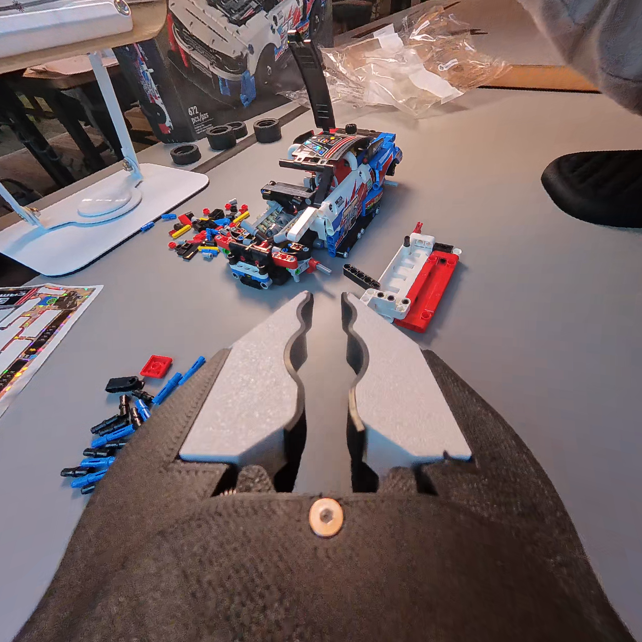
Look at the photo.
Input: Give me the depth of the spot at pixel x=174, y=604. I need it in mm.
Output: 41 mm
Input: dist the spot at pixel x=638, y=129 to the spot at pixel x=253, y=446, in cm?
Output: 62 cm
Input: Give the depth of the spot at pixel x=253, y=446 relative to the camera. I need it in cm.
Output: 7 cm
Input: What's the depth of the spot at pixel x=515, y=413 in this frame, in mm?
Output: 168 mm
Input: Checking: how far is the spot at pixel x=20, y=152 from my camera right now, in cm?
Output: 262 cm
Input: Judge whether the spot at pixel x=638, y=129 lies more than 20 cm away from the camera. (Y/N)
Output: Y
